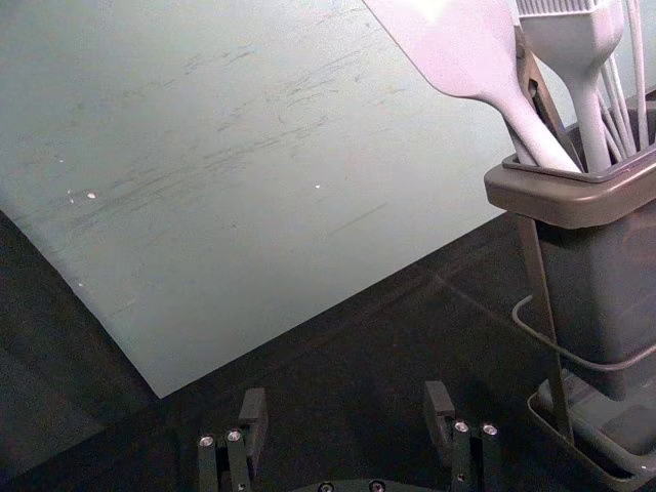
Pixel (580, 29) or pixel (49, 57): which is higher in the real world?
pixel (49, 57)
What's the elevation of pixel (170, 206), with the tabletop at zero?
15.1 cm
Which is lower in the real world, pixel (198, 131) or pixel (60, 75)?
pixel (198, 131)
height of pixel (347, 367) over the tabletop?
0.0 cm
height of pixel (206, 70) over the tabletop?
30.9 cm
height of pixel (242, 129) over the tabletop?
21.2 cm
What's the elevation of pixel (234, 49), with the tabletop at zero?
32.1 cm
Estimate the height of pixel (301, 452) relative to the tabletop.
0.0 cm
